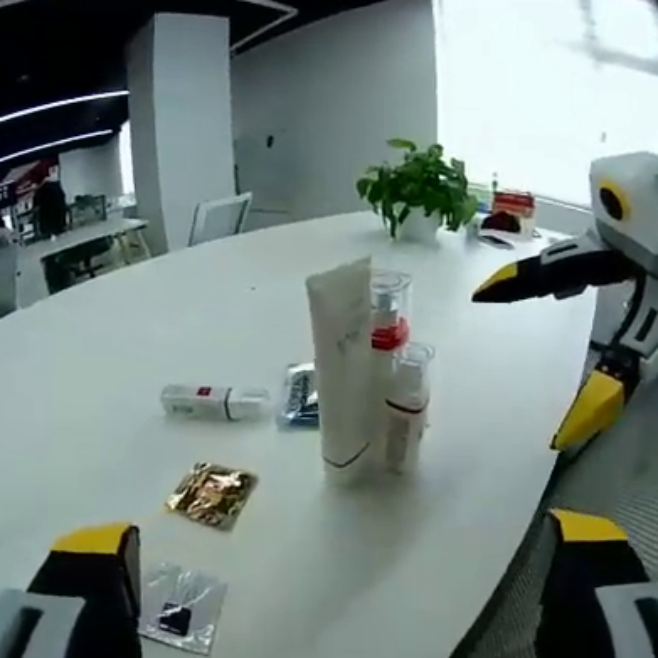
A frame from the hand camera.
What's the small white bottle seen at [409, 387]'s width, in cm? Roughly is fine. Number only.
3
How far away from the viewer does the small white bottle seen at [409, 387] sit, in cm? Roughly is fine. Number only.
25
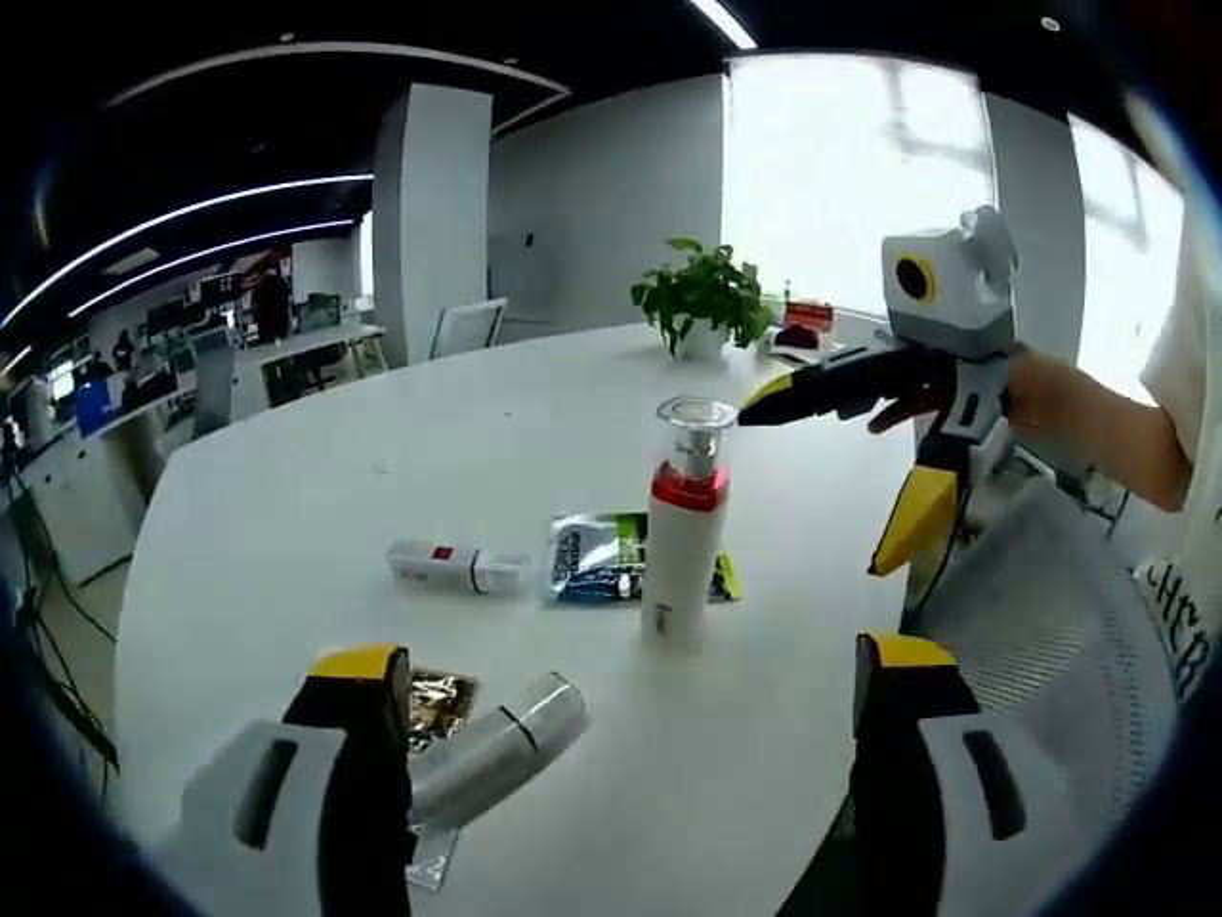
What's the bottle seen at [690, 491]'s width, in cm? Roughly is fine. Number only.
4
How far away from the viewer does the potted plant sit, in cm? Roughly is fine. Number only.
96
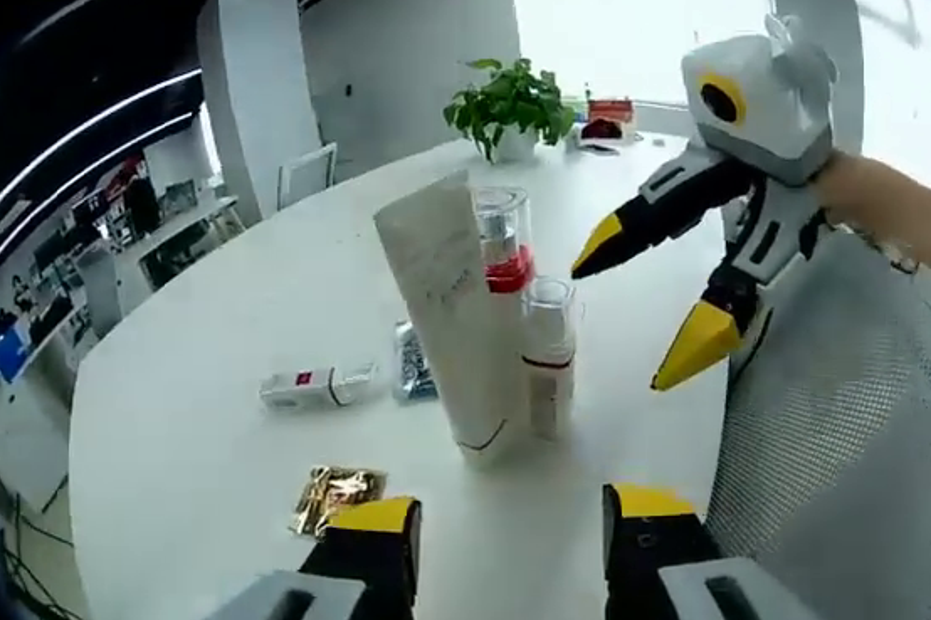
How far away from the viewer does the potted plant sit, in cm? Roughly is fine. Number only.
84
